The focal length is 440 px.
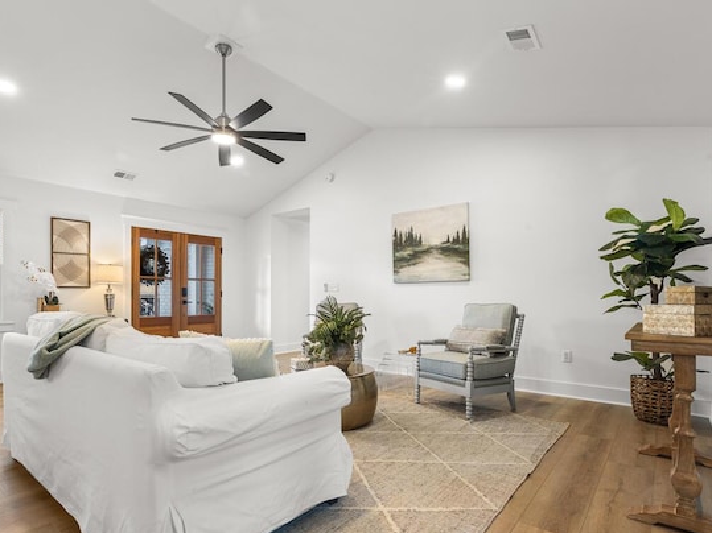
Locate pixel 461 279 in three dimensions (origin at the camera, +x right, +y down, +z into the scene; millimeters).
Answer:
(1190, 145, 5070)

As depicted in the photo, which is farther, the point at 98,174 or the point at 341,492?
the point at 98,174

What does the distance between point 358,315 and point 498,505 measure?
161 cm

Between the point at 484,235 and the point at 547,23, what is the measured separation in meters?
2.56

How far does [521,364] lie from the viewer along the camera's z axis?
468 centimetres

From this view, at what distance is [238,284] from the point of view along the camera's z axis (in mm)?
7613

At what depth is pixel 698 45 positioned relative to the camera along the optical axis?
262cm

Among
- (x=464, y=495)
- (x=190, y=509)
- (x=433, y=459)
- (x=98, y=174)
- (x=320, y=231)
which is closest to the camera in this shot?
(x=190, y=509)

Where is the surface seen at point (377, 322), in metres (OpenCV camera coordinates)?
(0.27, 0.74, 5.77)

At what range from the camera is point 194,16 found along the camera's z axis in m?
3.31

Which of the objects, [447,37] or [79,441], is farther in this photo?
[447,37]

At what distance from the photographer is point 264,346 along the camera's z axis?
2080 millimetres

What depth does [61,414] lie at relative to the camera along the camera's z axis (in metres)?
2.02

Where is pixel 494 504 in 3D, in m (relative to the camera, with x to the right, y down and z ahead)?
(0.68, 1.17, 2.20)

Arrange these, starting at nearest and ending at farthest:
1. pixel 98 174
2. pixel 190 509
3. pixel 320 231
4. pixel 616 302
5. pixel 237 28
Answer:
pixel 190 509
pixel 237 28
pixel 616 302
pixel 98 174
pixel 320 231

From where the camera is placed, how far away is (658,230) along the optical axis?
3.34m

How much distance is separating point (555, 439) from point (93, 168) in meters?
5.55

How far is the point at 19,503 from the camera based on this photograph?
2.13 meters

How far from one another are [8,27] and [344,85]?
2.72 metres

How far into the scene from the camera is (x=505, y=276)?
4793mm

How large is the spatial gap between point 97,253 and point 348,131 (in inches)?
148

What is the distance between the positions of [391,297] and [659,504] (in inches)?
144

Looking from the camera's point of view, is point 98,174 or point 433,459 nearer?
point 433,459
